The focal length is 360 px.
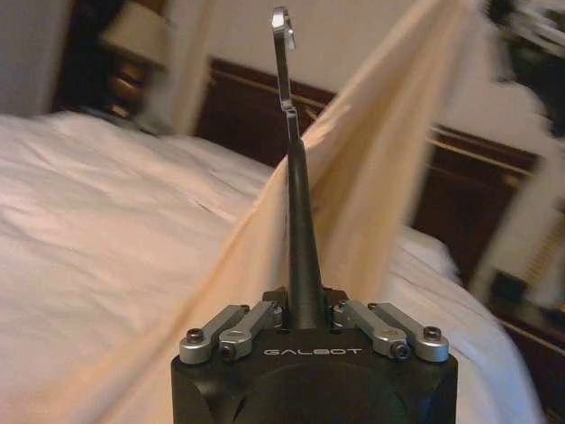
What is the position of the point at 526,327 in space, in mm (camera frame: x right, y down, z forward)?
(830, 394, 1191)

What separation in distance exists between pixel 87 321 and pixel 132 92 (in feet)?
7.601

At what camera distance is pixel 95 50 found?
3.137 meters

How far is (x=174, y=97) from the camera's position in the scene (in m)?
2.543

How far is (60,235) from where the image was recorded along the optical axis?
598 millimetres

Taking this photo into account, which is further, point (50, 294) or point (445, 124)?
point (445, 124)

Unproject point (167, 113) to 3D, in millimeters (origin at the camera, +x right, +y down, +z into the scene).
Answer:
(-835, -715, 2577)

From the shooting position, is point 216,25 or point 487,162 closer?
point 487,162

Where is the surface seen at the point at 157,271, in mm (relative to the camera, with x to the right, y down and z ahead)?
(-219, 105, 620)

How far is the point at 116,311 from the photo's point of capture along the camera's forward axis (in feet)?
1.550

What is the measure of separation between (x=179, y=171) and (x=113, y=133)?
42.2 cm

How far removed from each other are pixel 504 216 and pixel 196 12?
7.474 feet

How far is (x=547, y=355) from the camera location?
3.780 feet

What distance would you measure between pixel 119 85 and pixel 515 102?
7.588 ft

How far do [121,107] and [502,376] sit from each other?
2.551m

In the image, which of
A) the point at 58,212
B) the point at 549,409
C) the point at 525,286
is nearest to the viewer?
the point at 58,212

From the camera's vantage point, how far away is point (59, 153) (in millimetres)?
1072

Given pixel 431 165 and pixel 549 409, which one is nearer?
pixel 549 409

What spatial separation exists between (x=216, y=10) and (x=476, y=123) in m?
1.770

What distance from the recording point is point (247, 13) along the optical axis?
2259mm

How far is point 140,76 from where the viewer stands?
8.086 ft

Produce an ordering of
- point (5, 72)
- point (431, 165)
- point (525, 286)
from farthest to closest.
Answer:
point (5, 72) > point (431, 165) > point (525, 286)

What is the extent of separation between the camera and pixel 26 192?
2.283ft
